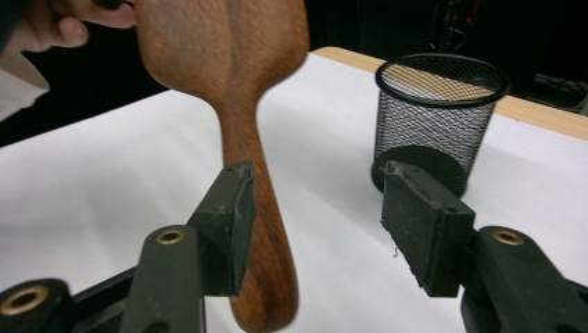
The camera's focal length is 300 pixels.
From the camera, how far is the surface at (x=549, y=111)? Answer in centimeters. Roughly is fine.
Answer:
approximately 38 cm
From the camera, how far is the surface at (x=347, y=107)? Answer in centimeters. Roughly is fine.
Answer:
approximately 39 cm
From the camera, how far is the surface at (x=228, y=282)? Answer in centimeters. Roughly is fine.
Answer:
approximately 7 cm
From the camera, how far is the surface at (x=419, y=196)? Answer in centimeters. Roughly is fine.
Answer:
approximately 8 cm
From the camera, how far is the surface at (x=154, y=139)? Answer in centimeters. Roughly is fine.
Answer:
approximately 37 cm
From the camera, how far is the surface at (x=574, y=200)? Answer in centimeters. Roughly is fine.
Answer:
approximately 24 cm
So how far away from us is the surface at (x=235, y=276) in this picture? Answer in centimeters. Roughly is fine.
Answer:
approximately 7 cm
